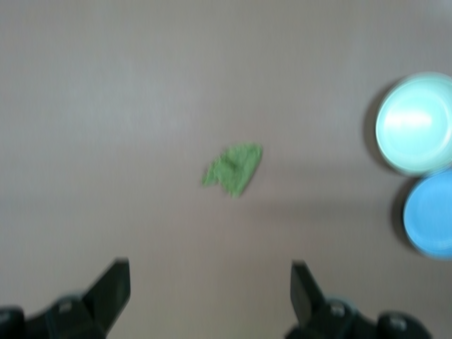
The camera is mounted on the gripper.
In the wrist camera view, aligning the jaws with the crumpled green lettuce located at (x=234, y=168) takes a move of 0.9 inches right and 1.4 inches up.
